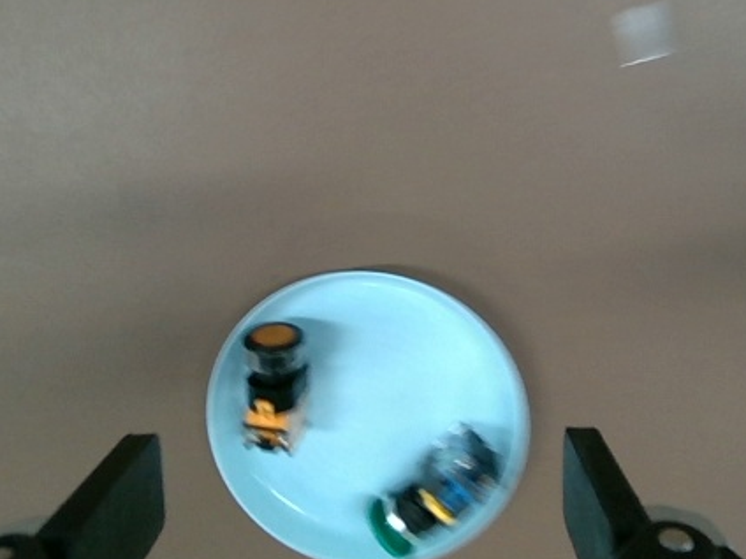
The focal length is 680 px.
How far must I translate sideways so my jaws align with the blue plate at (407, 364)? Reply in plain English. It's 0.8cm to the right.
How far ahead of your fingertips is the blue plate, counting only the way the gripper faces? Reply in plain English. Close to 23.2cm.
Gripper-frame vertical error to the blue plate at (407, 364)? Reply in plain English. It's 6.2cm down in the gripper's frame.
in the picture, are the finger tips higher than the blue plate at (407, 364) No.
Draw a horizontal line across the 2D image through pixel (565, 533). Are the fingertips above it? Yes.
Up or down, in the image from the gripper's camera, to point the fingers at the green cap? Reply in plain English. That's a move down.
